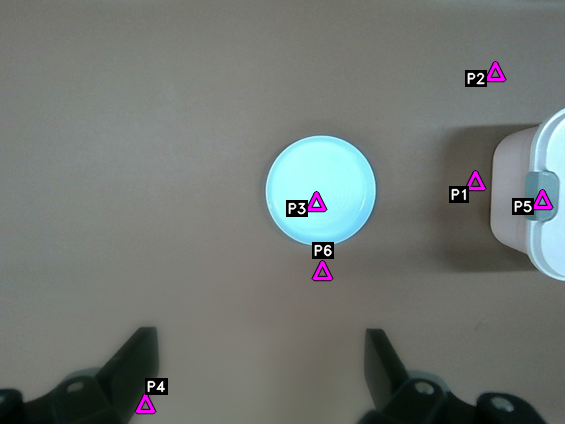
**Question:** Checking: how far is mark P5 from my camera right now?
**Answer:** 45.7 cm

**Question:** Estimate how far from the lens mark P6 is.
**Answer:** 62.8 cm

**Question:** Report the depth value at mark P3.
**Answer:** 61.0 cm

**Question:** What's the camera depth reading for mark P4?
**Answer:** 65.4 cm

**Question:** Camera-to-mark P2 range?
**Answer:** 59.3 cm

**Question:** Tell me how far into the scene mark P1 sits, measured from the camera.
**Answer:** 61.3 cm

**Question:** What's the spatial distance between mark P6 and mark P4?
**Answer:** 41.8 cm

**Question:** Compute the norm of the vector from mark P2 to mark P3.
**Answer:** 37.4 cm

